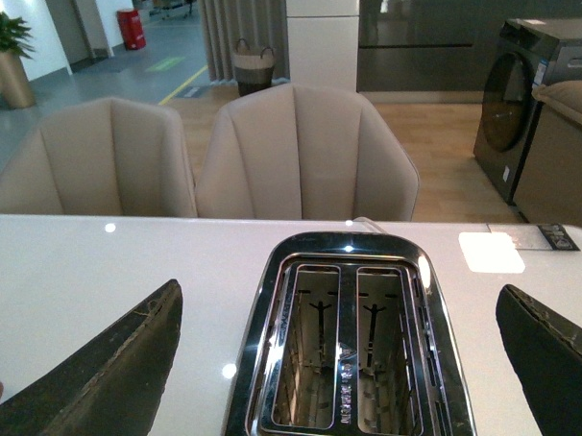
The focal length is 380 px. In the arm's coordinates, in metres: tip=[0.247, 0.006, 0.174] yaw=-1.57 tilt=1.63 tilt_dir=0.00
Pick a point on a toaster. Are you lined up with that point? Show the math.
Toaster: at (351, 344)
Spot straight below the gripper: below the image
Offset right in the image ≈ 0.018 m
Offset up in the image ≈ 0.123 m
Image right, in the arm's axes = (cos(yaw), sin(yaw)) = (cos(-1.57), sin(-1.57)) = (0.001, -1.000)
Image up, in the arm's axes = (-sin(yaw), cos(yaw)) = (1.000, 0.001)
Move = offset right × image right + offset up × image up = 0.018 × (0.001, -1.000) + 0.123 × (1.000, 0.001) = (0.123, -0.018) m
Goal = tip + move = (0.247, 0.006) + (0.123, -0.018) = (0.370, -0.012) m
Distance to move = √(0.123² + (-0.018)²) = 0.124 m
Lined up (within 0.02 m)? 0.124 ≥ 0.02, so no
